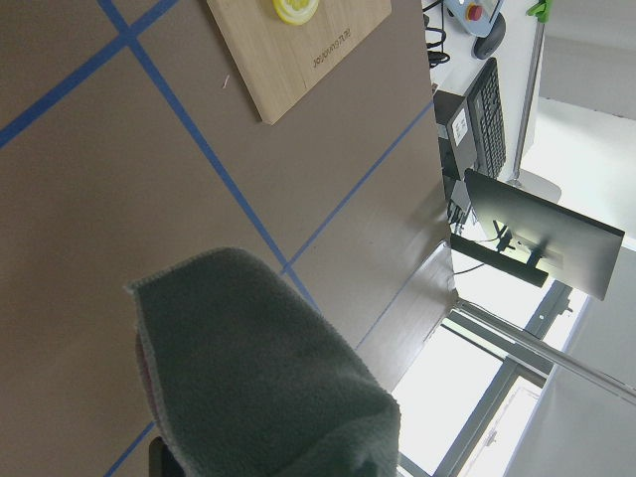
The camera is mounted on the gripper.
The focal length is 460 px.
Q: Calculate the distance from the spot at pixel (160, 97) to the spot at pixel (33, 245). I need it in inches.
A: Around 6.9 inches.
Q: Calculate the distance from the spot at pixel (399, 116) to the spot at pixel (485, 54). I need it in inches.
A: Around 18.7 inches.
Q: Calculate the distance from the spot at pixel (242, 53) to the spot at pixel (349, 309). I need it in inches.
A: Around 22.4 inches.
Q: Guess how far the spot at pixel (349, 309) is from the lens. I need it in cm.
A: Roughly 91.1 centimeters.
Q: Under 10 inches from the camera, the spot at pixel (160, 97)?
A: no
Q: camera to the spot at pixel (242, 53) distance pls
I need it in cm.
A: 46.1 centimeters.
